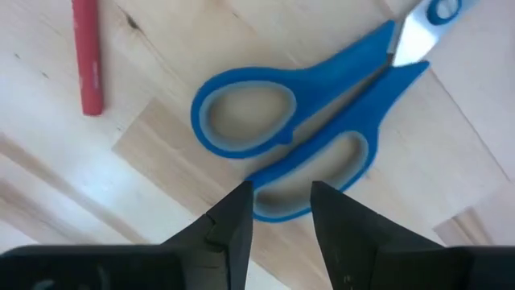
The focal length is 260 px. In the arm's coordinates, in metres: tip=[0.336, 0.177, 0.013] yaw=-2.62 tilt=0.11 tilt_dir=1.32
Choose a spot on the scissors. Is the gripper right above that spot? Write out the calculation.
Scissors: at (323, 131)
Going straight down, the gripper lands at: (282, 169)
Offset right in the image ≈ 0.018 m
Offset up in the image ≈ 0.020 m
Image right, in the arm's axes = (cos(yaw), sin(yaw)) = (cos(-2.62), sin(-2.62)) = (-0.867, -0.498)
Image up, in the arm's axes = (-sin(yaw), cos(yaw)) = (0.498, -0.867)
Move = offset right × image right + offset up × image up = 0.018 × (-0.867, -0.498) + 0.020 × (0.498, -0.867) = (-0.006, -0.026) m
Goal = tip + move = (0.336, 0.177) + (-0.006, -0.026) = (0.330, 0.151) m
Length of the move = √((-0.006)² + (-0.026)²) = 0.027 m
Lined up (within 0.02 m)? 0.027 ≥ 0.02, so no
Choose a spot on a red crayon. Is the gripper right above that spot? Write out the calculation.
Red crayon: at (87, 55)
Going straight down, the gripper lands at: (282, 169)
Offset right in the image ≈ -0.083 m
Offset up in the image ≈ 0.051 m
Image right, in the arm's axes = (cos(yaw), sin(yaw)) = (cos(-2.62), sin(-2.62)) = (-0.867, -0.498)
Image up, in the arm's axes = (-sin(yaw), cos(yaw)) = (0.498, -0.867)
Move = offset right × image right + offset up × image up = -0.083 × (-0.867, -0.498) + 0.051 × (0.498, -0.867) = (0.097, -0.003) m
Goal = tip + move = (0.336, 0.177) + (0.097, -0.003) = (0.433, 0.174) m
Length of the move = √(0.097² + (-0.003)²) = 0.097 m
Lined up (within 0.02 m)? 0.097 ≥ 0.02, so no
